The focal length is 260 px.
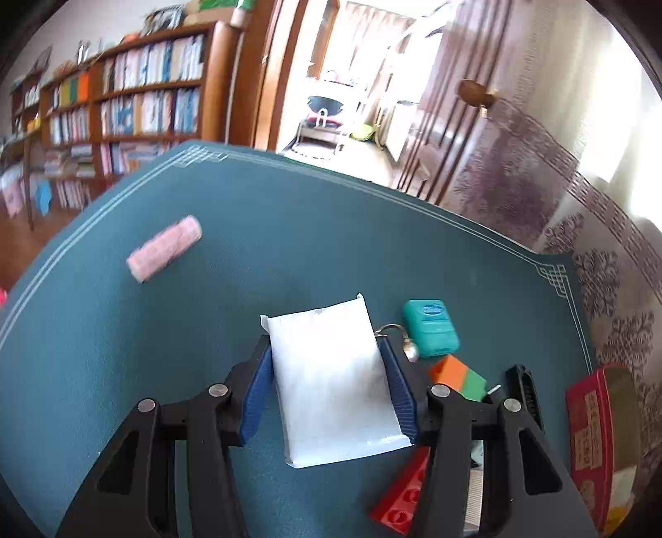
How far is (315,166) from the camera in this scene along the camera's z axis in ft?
1.193

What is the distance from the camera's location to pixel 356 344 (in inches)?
4.46

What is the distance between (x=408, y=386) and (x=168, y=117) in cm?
129.2

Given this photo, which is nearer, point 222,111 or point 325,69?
point 222,111

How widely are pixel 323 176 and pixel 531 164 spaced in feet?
1.128

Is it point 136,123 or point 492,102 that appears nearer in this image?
point 492,102

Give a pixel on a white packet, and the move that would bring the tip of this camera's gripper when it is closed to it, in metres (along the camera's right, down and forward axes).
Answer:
[335, 385], offset (0.004, 0.011, -0.031)

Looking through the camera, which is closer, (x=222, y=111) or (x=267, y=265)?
(x=267, y=265)

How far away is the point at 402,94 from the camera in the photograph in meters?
3.172

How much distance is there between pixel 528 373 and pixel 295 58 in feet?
7.871

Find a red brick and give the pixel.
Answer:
(403,492)

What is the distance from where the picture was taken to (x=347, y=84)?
3.433 meters

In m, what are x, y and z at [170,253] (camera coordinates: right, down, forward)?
(-0.127, -0.019, 0.178)

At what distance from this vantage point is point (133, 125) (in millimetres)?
806

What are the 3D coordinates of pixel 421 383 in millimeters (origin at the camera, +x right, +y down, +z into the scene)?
(33, 37, 79)

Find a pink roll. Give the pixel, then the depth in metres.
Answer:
(165,247), 0.172 metres

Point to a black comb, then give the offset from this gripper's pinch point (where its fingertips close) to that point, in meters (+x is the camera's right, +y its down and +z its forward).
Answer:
[523,392], offset (0.172, 0.067, 0.024)

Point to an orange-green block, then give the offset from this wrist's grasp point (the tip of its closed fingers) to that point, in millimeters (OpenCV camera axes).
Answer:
(457, 377), offset (85, 31, 10)

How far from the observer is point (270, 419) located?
0.131 m

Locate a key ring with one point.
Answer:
[391,330]

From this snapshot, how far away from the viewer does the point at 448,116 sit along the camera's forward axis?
21.32 inches

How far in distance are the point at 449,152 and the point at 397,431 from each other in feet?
2.039

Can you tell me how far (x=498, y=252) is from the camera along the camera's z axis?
0.327m
